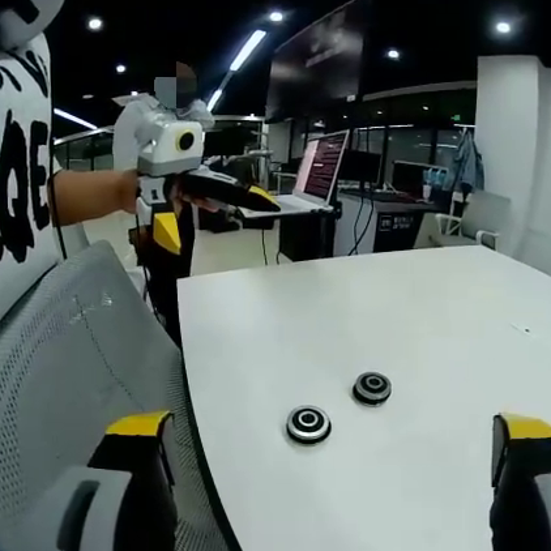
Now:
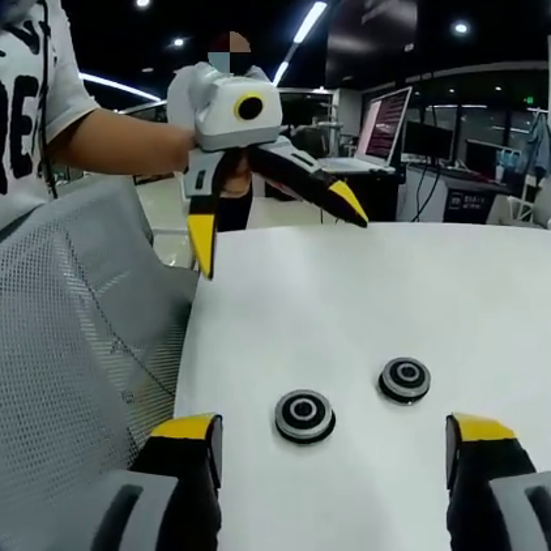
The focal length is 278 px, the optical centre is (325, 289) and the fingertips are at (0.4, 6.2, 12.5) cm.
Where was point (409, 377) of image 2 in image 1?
[375, 386]
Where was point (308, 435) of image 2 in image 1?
[313, 436]
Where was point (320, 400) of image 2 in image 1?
[318, 411]
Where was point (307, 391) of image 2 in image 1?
[307, 406]
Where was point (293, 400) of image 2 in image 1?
[299, 412]
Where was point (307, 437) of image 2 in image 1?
[313, 438]
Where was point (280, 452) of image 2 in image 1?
[292, 452]
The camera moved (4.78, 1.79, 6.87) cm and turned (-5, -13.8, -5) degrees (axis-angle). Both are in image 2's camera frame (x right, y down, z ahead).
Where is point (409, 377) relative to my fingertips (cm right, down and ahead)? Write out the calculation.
In image 1: (375, 386)
Lens distortion: too large to triangulate
Depth ≈ 21.2 cm
Right of the camera ≈ 6.9 cm
Down from the camera ≈ 7.3 cm
Offset = (right, down, depth) − fingertips = (6.9, 7.3, 21.2) − (0.4, 6.2, 12.5) = (6.5, 1.1, 8.7) cm
Between the fingers? no
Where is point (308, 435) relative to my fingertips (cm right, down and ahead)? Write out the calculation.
In image 1: (313, 436)
Lens distortion: noticeable, but triangulation still works here
Corrected for the turn = (313, 436) rotated by (5, 13.8, 5) degrees = (368, 409)
Shift in x = 368 − 308 = 60 px
Pixels from centre = 368 − 325 = 43 px
Depth = (focal length × move right − pixels from centre × move ahead) / shift = (278 × 4.78 − 43 × 6.87) / 60 = (1328.84 − 295.41) / 60 = 1033.43 / 60 = 17.2 cm
Right of the camera ≈ -1.2 cm
Down from the camera ≈ 10.0 cm
Offset = (right, down, depth) − fingertips = (-1.2, 10.0, 17.2) − (0.4, 6.2, 12.5) = (-1.6, 3.8, 4.7) cm
Between the fingers? no
